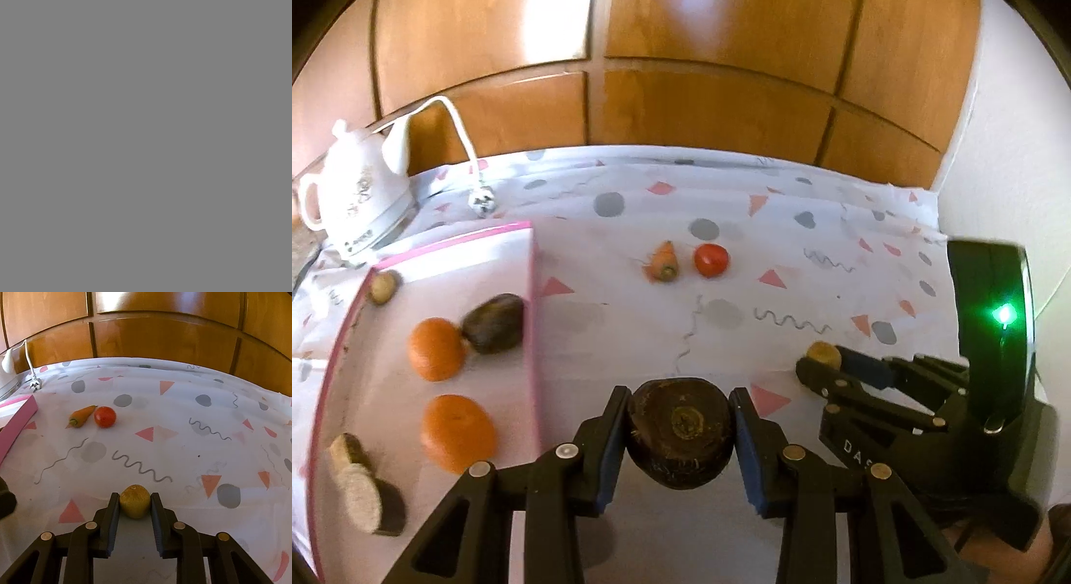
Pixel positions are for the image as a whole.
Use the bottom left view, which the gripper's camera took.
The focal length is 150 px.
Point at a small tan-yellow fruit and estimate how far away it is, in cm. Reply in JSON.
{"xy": [134, 501], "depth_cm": 10.8}
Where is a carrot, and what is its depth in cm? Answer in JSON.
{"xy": [81, 416], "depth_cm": 18.9}
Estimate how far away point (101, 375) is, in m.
0.297
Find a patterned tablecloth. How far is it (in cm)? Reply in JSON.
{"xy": [186, 446], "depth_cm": 17.1}
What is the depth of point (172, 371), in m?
0.306
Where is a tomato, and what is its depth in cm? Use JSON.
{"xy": [104, 417], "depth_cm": 18.1}
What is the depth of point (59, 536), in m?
0.070
